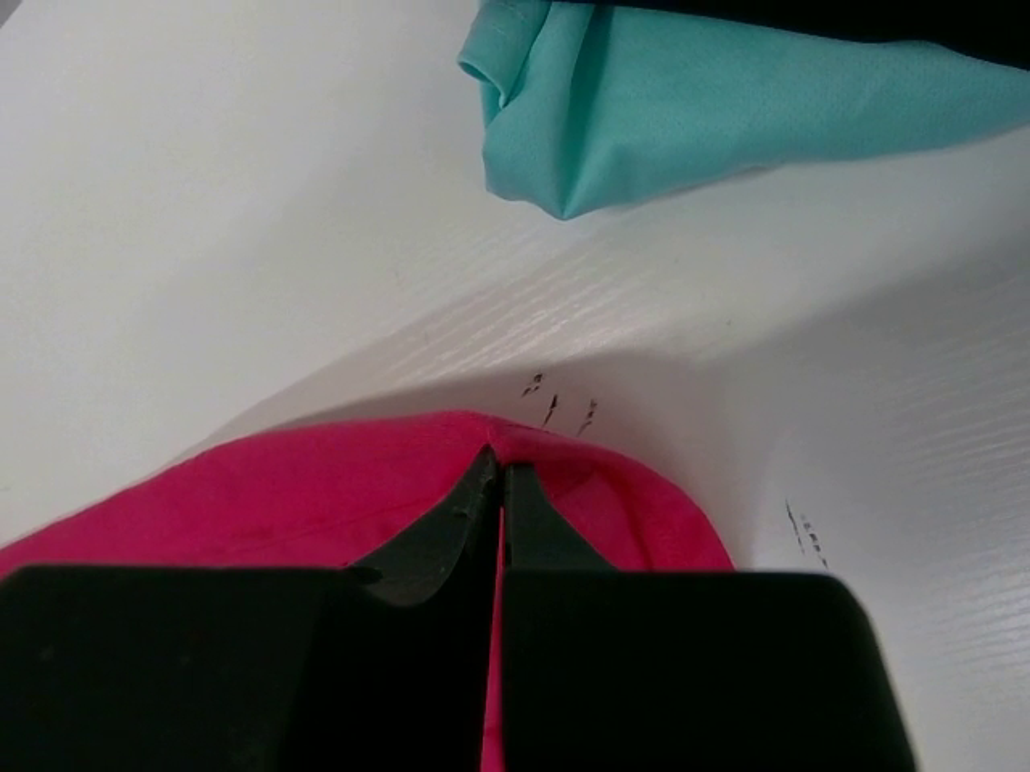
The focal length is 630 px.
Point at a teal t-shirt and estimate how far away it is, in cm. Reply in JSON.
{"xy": [676, 121], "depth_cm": 15.6}
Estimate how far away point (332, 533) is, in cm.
27.9
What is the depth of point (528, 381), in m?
0.223
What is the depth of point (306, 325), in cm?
25.9
